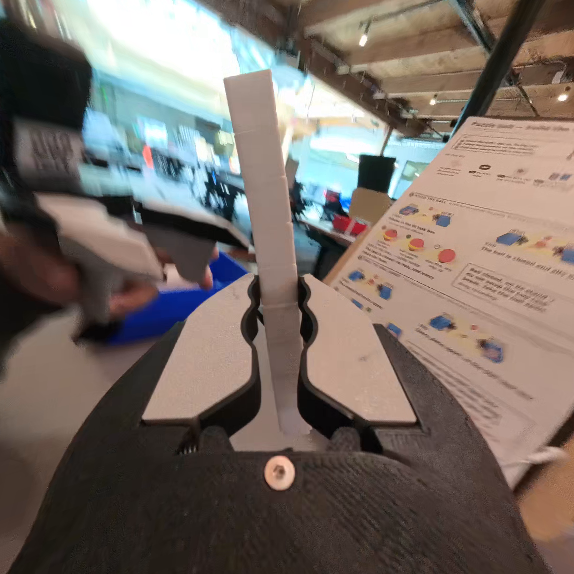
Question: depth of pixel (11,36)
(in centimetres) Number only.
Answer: 13.2

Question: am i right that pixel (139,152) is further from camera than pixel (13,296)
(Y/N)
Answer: Y.

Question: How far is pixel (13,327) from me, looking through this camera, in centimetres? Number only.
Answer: 20.5

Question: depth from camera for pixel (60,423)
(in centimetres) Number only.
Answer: 28.2

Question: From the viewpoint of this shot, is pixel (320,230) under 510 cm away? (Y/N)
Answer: Y.

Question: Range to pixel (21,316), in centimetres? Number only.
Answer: 20.6

